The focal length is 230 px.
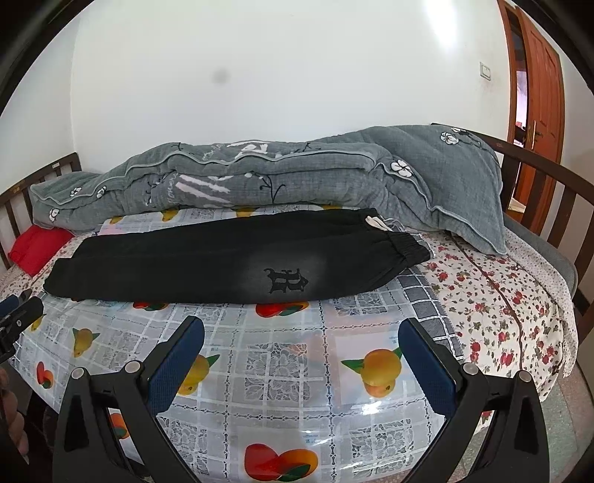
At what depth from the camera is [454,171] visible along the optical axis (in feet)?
1.57

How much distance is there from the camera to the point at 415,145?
580 mm

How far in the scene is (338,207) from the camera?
62.2cm

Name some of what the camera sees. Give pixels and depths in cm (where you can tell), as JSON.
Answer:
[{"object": "floral bedsheet", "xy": [501, 297]}, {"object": "gothic-letter logo", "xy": [287, 279], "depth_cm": 37.6}, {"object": "elastic waistband", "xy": [405, 249], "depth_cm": 39.4}]

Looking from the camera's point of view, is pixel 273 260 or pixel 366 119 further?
pixel 366 119

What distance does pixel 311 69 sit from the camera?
66.0cm

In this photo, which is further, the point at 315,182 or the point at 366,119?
the point at 366,119

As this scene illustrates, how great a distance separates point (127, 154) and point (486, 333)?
1.38m

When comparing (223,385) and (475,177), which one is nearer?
(223,385)

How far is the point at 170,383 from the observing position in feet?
0.22

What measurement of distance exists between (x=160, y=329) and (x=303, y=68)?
3.028 feet

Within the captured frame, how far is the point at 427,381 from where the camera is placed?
0.239 ft

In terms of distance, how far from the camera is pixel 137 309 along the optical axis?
32.7cm

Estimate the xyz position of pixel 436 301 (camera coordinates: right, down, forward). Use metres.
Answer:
(0.226, 0.080, 0.330)

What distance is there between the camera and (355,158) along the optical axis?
546mm

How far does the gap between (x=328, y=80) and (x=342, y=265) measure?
2.427 feet

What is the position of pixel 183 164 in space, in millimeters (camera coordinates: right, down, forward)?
(-356, -271, 590)

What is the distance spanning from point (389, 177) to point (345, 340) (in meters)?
0.48
